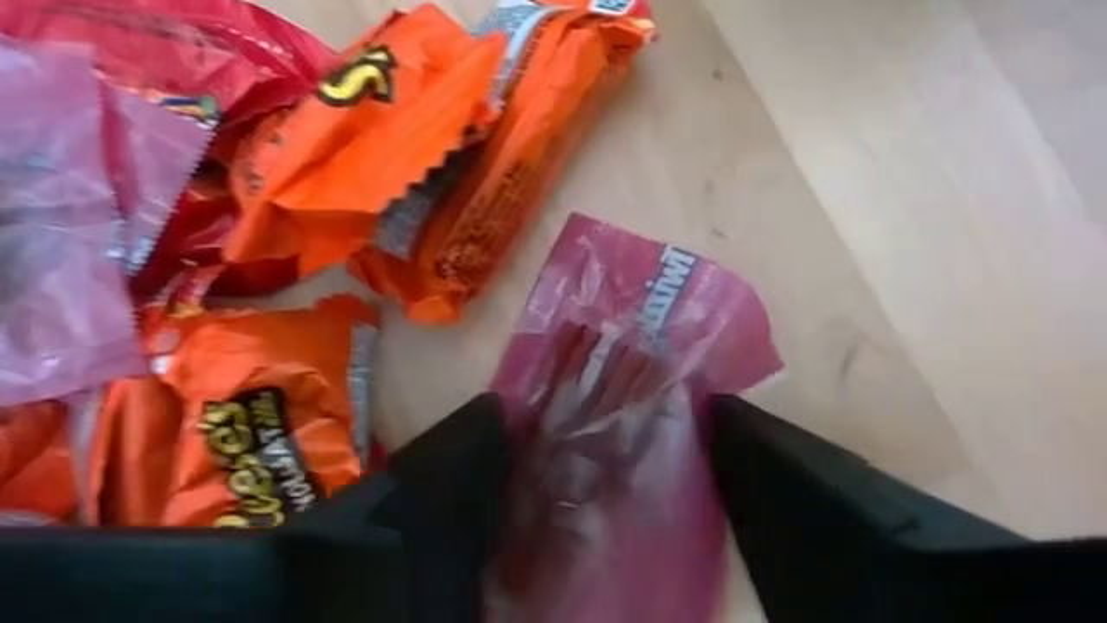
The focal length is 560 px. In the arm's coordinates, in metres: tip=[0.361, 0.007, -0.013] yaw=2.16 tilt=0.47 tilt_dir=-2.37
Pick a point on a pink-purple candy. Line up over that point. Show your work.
Pink-purple candy: at (616, 407)
Spot straight below the gripper: (611, 411)
Error right in the image ≈ 0.001 m
Error up in the image ≈ 0.002 m
Image right, in the arm's axes = (cos(yaw), sin(yaw)) = (cos(2.16), sin(2.16)) = (-0.556, 0.831)
Image up, in the arm's axes = (-sin(yaw), cos(yaw)) = (-0.831, -0.556)
Move = error right × image right + error up × image up = 0.001 × (-0.556, 0.831) + 0.002 × (-0.831, -0.556) = (-0.002, 0.000) m
New position = tip + move = (0.361, 0.007) + (-0.002, 0.000) = (0.359, 0.007) m
Length of the move = √((-0.002)² + 0.000²) = 0.002 m
Lined up before moving (within 0.02 m)? 0.002 < 0.02, so yes
